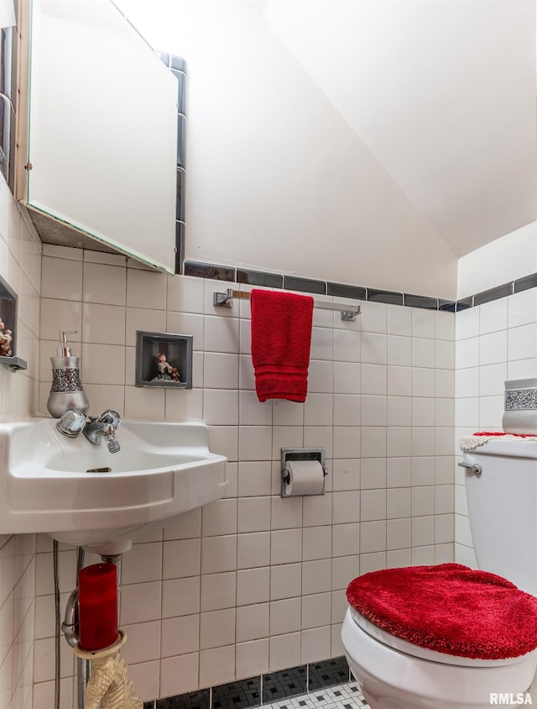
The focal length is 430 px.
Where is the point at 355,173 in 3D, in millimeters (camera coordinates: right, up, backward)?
(334, 695, -1666)

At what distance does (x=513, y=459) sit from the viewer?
1.26 m

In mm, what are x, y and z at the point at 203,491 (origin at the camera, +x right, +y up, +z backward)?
(-150, -316, -997)

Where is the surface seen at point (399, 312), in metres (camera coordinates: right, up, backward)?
(0.53, 0.17, -1.73)

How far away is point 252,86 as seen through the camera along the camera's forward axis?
154 cm

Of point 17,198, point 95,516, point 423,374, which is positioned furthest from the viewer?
point 423,374

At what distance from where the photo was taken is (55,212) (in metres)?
1.05

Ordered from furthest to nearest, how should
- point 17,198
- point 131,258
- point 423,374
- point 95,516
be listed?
point 423,374 > point 131,258 > point 17,198 > point 95,516

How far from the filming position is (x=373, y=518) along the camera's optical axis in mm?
1630

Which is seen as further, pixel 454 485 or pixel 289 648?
pixel 454 485

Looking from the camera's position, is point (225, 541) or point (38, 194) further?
point (225, 541)

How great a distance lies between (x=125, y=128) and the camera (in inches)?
49.1

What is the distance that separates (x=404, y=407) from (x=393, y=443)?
150mm

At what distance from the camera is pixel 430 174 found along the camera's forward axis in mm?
1641

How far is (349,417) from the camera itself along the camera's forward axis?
1.62 metres

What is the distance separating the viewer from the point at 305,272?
160 centimetres

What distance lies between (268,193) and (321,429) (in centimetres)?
87

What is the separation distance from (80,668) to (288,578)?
688 millimetres

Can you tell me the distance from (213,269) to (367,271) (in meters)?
0.62

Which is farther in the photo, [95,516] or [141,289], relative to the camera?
[141,289]

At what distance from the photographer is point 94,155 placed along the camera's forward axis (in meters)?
1.16

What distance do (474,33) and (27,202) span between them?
1.32 metres

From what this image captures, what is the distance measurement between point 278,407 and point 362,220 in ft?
2.62
